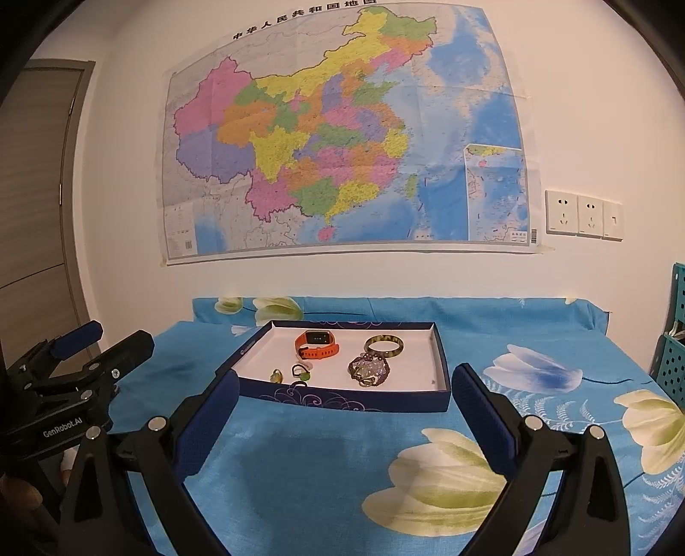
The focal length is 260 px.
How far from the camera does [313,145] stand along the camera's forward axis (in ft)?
1.503

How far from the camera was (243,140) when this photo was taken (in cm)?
48.7

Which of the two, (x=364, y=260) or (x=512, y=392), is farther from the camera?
(x=364, y=260)

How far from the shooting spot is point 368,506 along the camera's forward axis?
6.35 inches

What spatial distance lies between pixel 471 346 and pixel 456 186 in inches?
11.33

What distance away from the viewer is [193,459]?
0.061 m

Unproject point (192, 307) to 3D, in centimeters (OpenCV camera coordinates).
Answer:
(-41.2, 3.1, 62.9)

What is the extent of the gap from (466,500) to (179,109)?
0.965 m

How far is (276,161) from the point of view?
19.15 inches

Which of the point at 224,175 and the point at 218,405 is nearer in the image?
the point at 218,405

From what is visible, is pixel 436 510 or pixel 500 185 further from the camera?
pixel 500 185

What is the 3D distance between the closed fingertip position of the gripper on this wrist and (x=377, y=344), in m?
0.306

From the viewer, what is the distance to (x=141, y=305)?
73.8 centimetres

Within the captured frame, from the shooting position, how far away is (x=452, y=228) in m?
0.452

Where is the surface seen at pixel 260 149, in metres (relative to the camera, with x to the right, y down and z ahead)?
(-0.181, -0.320, 0.486)

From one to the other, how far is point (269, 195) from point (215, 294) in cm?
29.4

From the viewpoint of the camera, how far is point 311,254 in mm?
532

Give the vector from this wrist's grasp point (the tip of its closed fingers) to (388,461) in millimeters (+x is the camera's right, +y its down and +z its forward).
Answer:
(40, 117, 78)

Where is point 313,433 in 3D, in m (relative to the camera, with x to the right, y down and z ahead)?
(-0.033, 0.145, 0.249)

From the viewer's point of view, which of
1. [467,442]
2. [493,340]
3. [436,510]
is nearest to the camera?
[436,510]

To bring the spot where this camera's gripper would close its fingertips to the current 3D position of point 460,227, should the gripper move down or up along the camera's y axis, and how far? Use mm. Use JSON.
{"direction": "up", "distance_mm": 166}

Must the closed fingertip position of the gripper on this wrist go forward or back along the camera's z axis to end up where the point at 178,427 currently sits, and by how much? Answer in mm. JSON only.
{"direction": "back", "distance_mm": 68}

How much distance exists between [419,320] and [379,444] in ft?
0.971

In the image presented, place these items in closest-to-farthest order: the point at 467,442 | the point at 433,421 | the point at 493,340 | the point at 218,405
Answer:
the point at 218,405, the point at 467,442, the point at 433,421, the point at 493,340

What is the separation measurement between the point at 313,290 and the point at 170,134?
2.051 ft

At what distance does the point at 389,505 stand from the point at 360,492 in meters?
0.028

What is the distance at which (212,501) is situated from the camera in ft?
0.513
